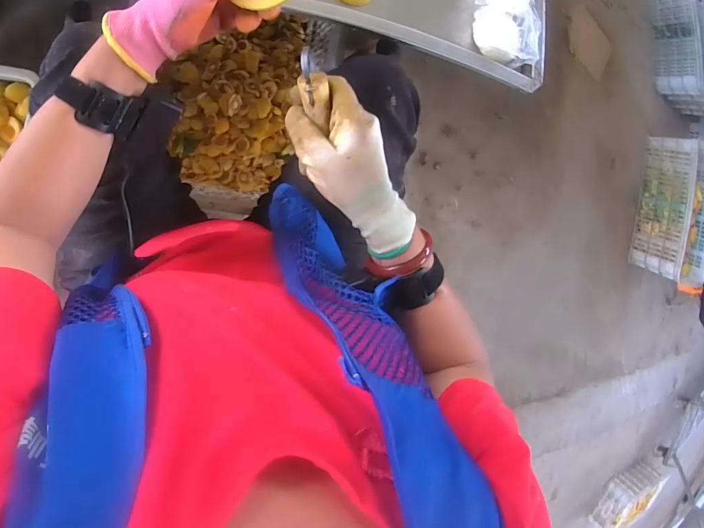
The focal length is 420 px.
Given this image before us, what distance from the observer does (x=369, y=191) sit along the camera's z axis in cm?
34.0

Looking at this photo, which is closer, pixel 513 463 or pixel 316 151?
pixel 513 463

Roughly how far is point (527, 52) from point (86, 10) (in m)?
0.909

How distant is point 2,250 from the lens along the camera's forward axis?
23.6 cm

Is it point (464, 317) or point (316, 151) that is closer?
point (316, 151)

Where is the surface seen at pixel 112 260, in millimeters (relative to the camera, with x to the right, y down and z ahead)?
(-233, -2, 361)

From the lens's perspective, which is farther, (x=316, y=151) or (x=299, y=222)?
(x=299, y=222)

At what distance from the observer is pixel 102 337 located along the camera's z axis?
0.655 ft

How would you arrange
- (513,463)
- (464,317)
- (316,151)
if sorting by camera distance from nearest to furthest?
1. (513,463)
2. (316,151)
3. (464,317)

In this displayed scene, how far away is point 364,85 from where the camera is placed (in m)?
0.466

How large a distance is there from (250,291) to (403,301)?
0.151m

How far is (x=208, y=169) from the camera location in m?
0.760

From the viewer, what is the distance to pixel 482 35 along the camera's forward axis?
0.549 meters

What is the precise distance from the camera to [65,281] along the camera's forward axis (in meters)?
0.438

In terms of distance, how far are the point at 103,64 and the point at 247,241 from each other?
0.226 meters

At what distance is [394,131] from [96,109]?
1.093 feet

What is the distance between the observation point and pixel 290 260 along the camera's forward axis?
0.402m

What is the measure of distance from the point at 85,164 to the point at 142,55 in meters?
0.100

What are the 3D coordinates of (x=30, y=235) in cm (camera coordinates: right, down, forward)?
(-24.3, -2.0, 24.9)

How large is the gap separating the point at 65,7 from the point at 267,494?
103.2cm

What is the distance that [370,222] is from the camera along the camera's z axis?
1.164ft

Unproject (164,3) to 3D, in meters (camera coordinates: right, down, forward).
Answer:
(-0.128, -0.194, 0.242)

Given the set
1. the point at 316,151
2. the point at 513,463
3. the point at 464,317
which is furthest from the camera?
the point at 464,317
